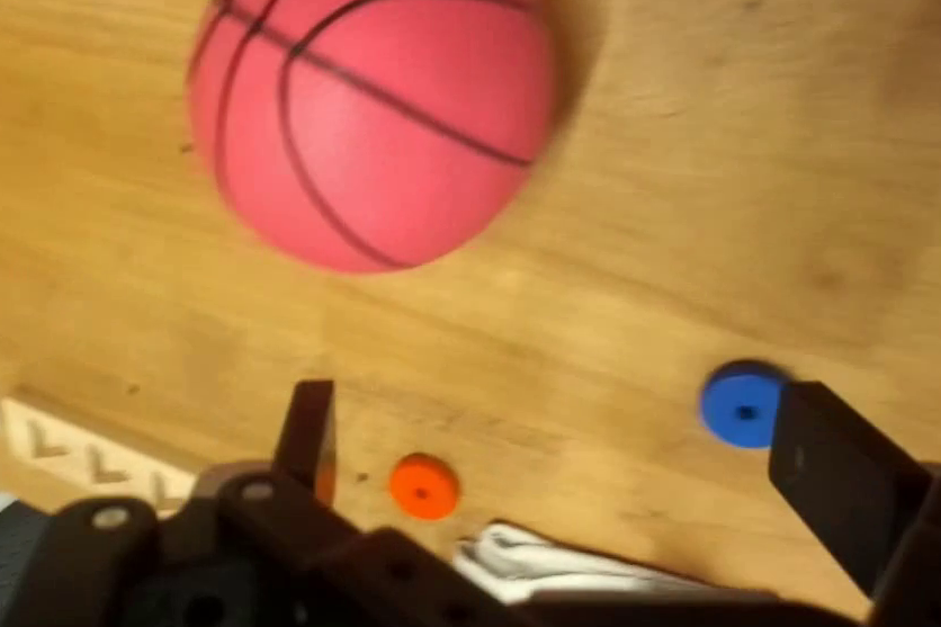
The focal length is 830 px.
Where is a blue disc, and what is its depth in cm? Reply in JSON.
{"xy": [743, 404], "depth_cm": 33.6}
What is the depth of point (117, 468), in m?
0.53
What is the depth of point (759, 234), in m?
0.31
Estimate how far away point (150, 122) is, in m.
0.40
